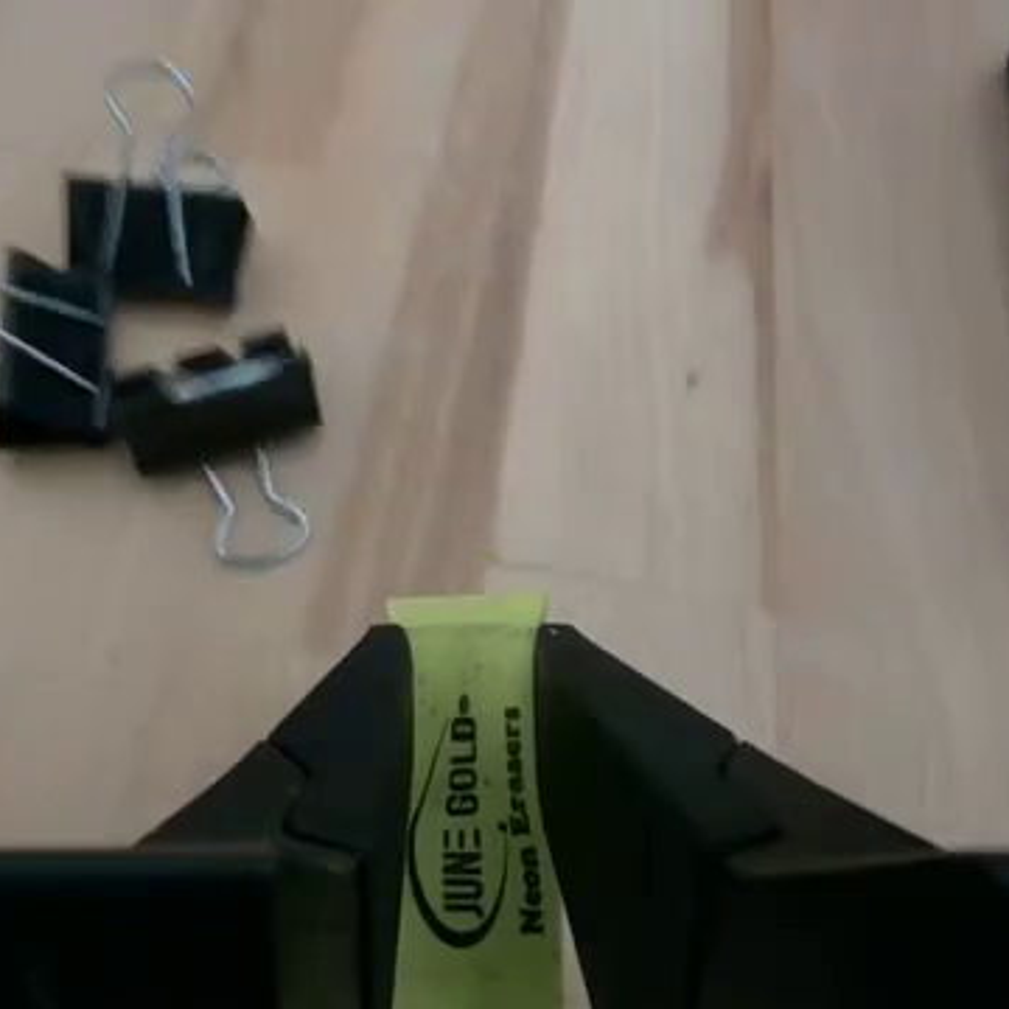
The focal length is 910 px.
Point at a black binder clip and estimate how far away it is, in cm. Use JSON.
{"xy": [200, 410], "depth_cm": 14.8}
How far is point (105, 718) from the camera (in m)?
0.133
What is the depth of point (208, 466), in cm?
15.2
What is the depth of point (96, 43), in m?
0.200
